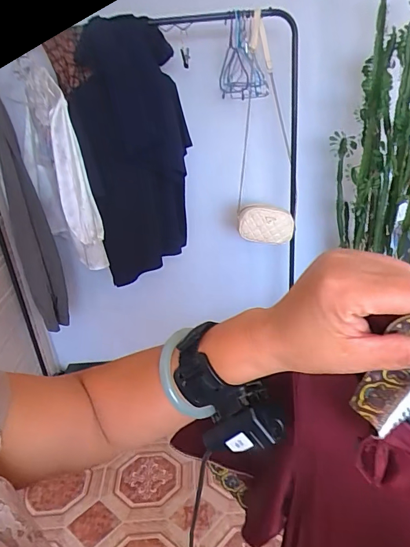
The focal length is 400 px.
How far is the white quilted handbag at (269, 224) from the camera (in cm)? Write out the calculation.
Opposite edges: (237, 224), (294, 224)
True size ≈ 19.2 cm
Apparent size = 294 − 237 = 57 px
Depth = focal length × true size ÷ apparent size = 400 × 19.2 ÷ 57 = 134.7 cm
